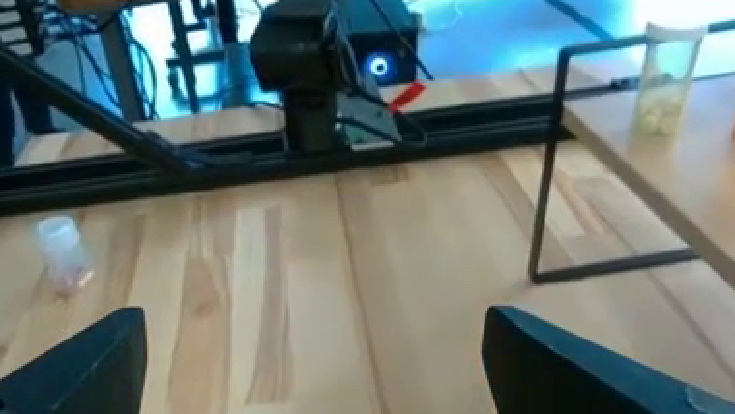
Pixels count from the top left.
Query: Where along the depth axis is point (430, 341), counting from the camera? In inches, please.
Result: About 17.4 in.
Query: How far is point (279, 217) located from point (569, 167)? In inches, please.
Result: About 10.8 in.
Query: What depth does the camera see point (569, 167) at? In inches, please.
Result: About 24.4 in.
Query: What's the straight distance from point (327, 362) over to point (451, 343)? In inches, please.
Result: About 3.4 in.
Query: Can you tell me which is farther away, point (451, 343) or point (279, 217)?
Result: Point (279, 217).
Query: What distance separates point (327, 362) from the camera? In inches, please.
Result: About 16.8 in.
